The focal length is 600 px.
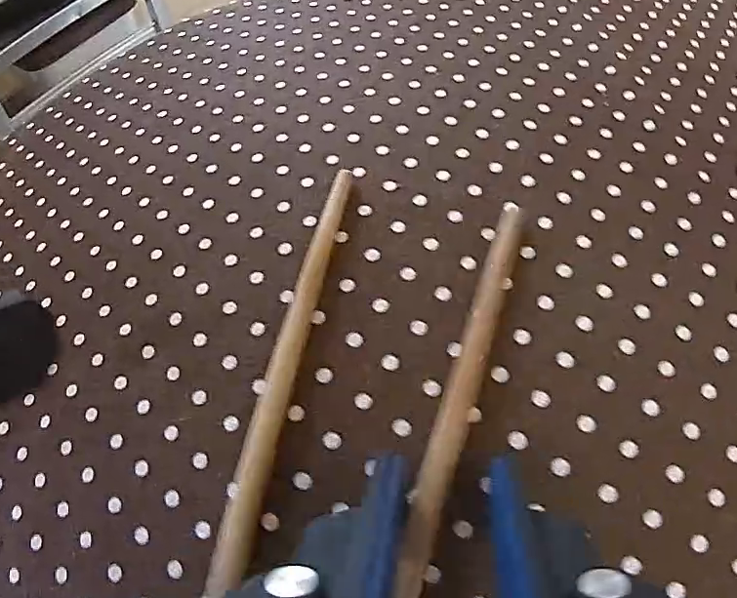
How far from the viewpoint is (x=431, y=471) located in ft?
0.401

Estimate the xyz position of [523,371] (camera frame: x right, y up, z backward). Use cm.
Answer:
(3.6, -1.7, -13.6)

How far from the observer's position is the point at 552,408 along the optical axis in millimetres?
130

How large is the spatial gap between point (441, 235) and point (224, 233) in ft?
0.211

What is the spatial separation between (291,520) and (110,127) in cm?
17.6

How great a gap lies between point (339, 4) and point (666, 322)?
202 millimetres

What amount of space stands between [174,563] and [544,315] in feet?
0.346

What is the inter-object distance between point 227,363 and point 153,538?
0.048m

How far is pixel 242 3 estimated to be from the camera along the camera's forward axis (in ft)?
0.886

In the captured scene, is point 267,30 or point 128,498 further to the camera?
point 267,30

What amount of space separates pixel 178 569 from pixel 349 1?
0.781 feet

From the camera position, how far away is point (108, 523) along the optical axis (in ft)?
0.420

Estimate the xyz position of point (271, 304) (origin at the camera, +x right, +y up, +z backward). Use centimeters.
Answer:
(-2.5, -0.1, -15.8)

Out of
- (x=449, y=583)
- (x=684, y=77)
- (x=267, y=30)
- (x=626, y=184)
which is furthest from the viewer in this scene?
(x=267, y=30)

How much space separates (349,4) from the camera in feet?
0.824

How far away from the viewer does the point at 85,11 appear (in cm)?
66.2

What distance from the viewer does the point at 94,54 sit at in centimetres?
72.8

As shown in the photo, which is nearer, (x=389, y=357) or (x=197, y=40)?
(x=389, y=357)

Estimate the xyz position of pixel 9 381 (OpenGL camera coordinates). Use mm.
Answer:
(-55, -12, -79)

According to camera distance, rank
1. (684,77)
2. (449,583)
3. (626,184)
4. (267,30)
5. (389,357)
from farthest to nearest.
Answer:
(267,30), (684,77), (626,184), (389,357), (449,583)

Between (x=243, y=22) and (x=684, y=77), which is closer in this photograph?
(x=684, y=77)

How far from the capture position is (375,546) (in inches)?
3.38

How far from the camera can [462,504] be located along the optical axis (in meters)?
0.121
